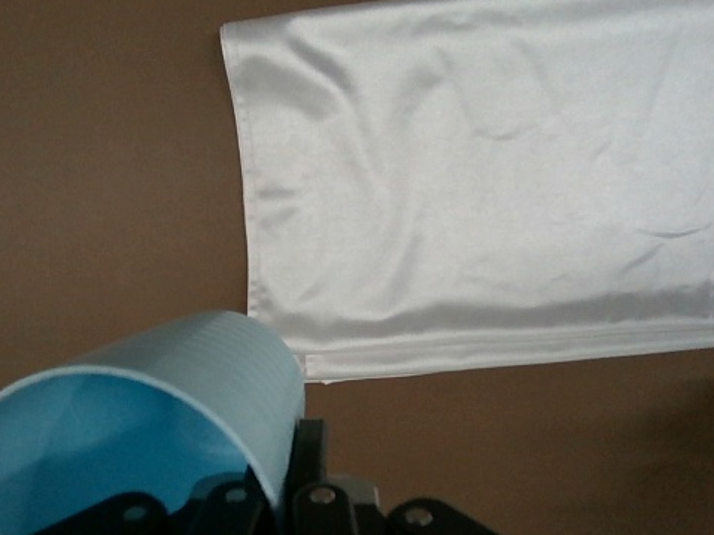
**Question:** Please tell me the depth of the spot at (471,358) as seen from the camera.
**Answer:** The depth is 56.0 cm.

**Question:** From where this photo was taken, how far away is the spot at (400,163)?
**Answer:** The depth is 54.8 cm.

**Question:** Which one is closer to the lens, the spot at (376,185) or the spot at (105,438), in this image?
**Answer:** The spot at (105,438).

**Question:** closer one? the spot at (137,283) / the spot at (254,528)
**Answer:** The spot at (254,528) is nearer.

